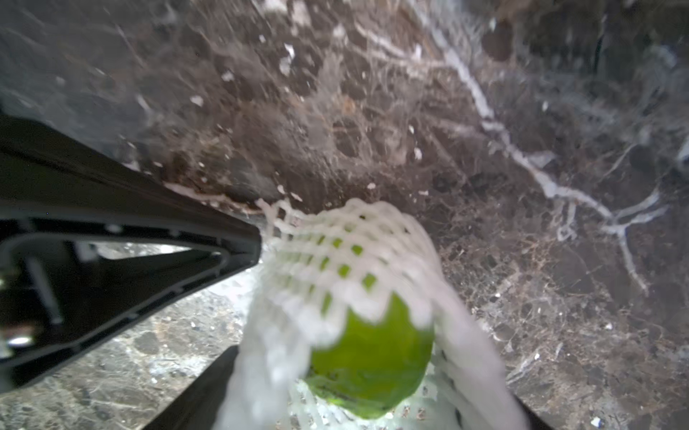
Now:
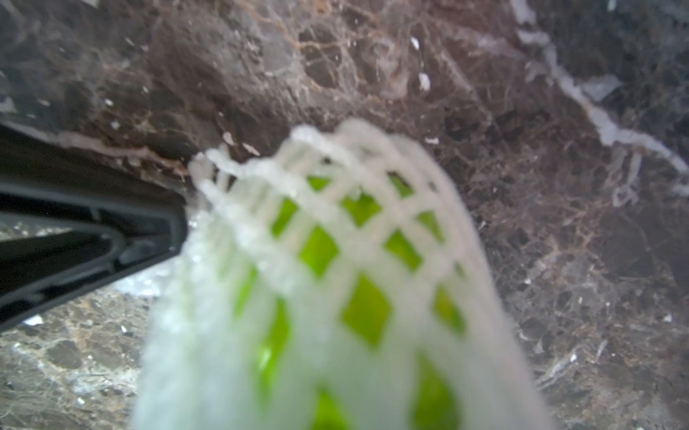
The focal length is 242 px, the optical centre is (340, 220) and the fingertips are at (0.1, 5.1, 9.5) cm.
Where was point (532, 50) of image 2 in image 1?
[492, 134]
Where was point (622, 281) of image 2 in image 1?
[570, 296]
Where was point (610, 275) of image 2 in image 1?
[560, 291]
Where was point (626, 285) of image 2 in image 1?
[573, 299]
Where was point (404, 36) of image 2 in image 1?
[404, 125]
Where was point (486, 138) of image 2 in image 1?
[462, 191]
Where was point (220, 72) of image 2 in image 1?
[278, 146]
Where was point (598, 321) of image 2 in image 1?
[554, 327]
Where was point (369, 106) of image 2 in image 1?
[380, 169]
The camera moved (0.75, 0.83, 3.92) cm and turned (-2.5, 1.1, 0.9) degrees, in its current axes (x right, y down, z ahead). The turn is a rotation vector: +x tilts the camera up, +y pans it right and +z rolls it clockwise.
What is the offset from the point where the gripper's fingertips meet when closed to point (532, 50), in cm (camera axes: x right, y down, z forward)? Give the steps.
In image 1: (492, 134)
Lens distortion: small
With the camera's turn undone = (492, 134) rotated by (2.5, -1.1, -0.9) degrees = (487, 121)
Shift in y = 121 - 50 = 71 px
Pixels from centre = 121 - 220 = -99 px
Depth = (focal length · move down - pixels from centre · move ahead) / shift = (242 · 0.83 - (-99) · 3.92) / 71 = (200.86 - (-388.08)) / 71 = 588.94 / 71 = 8.3 cm
Right of the camera ≈ 6.6 cm
Down from the camera ≈ -5.5 cm
Offset = (right, down, depth) - fingertips = (6.6, -5.5, 8.3) - (0.1, 5.1, 9.5) = (6.5, -10.6, -1.2) cm
Between the fingers? no
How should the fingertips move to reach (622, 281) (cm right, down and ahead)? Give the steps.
In image 1: (570, 296)
Lens distortion: small
With the camera's turn undone = (570, 296) rotated by (2.5, -1.1, -0.9) degrees = (560, 280)
Shift in x = 560 - 622 = -62 px
Pixels from centre = 560 - 340 = 220 px
Depth = (focal length · move right - pixels from centre · move ahead) / shift = (242 · 0.75 - 220 · 3.92) / (-62) = (181.5 - 862.4) / (-62) = -680.9 / (-62) = 11.0 cm
Right of the camera ≈ 12.9 cm
Down from the camera ≈ 2.6 cm
Offset = (right, down, depth) - fingertips = (12.9, 2.6, 11.0) - (0.1, 5.1, 9.5) = (12.8, -2.5, 1.5) cm
Between the fingers? no
